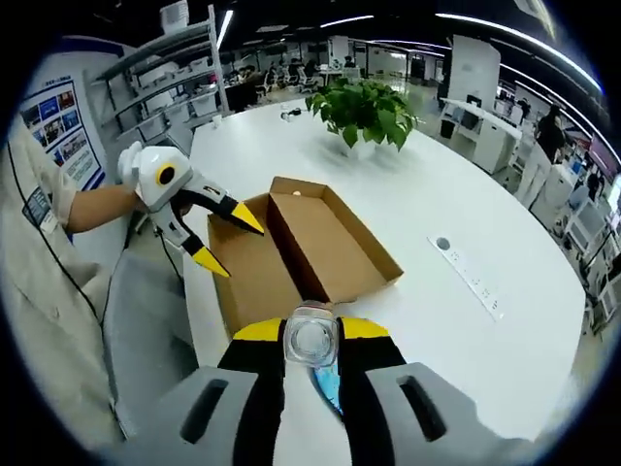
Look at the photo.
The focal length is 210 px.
Operator: Distance, the spot at (351, 72) to the spot at (342, 275)? In inches, please. A rough figure will do.
Robot: 234 inches
Operator: Distance, the spot at (328, 405) to the spot at (375, 115)? In inches, please. A rough figure will do.
Robot: 29 inches
Operator: Distance, the spot at (187, 74) to the spot at (339, 108)? In inches, please. A rough figure will do.
Robot: 75 inches
Operator: Depth estimate for the spot at (339, 108), please. In inches, please. A rough figure will do.
Robot: 21 inches
Operator: the spot at (375, 115) further than 29 inches from cam
Return a boolean.
Robot: False
Operator: how far away is the spot at (351, 72) from the camera in this shot
In inches, please. A rough figure will do.
Robot: 168 inches
Operator: Between the spot at (328, 405) and the spot at (187, 74), which is at greater depth?
Robot: The spot at (187, 74)
Operator: How far away does the spot at (342, 275) sit from the point where this was shot? In inches, please. A rough figure will do.
Robot: 13 inches
